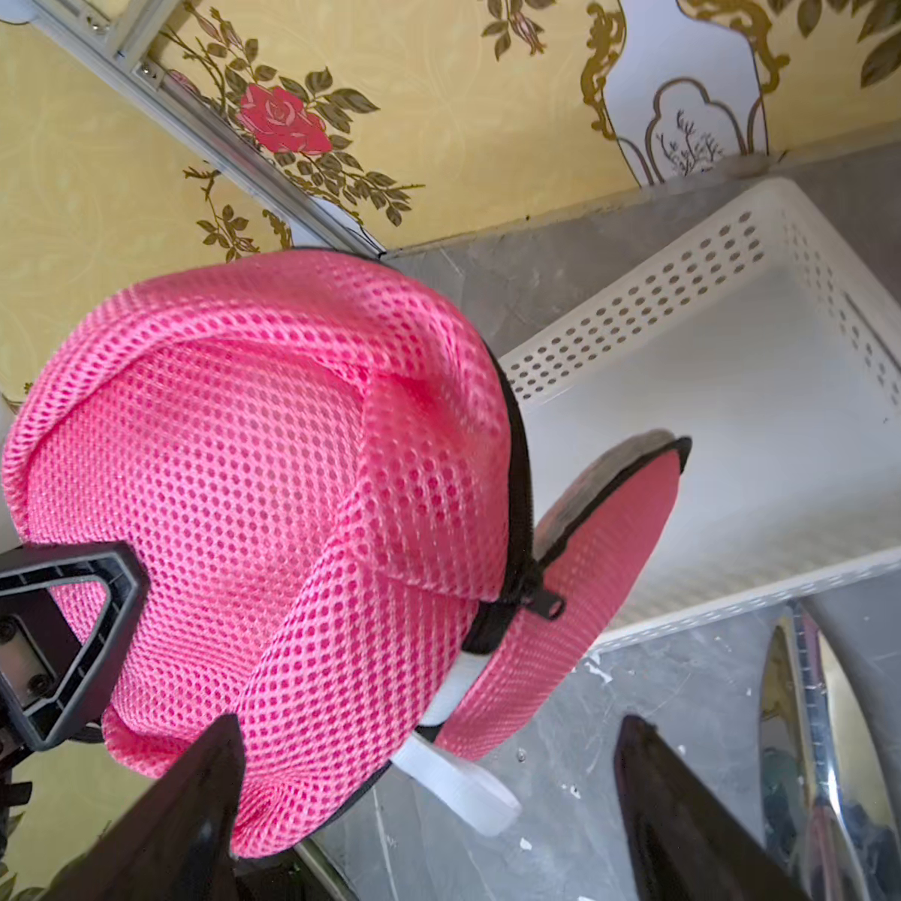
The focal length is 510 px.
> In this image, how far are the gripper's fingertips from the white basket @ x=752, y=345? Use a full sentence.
Measured at the fingertips, my distance to the white basket is 43.7 cm.
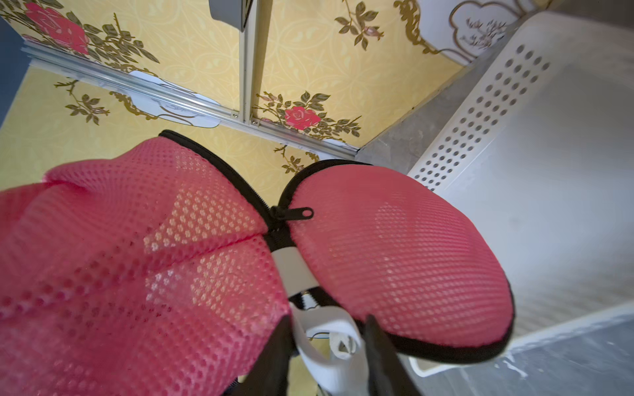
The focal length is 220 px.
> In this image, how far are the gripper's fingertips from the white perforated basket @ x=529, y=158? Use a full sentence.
Measured at the fingertips, my distance to the white perforated basket is 33.9 cm.
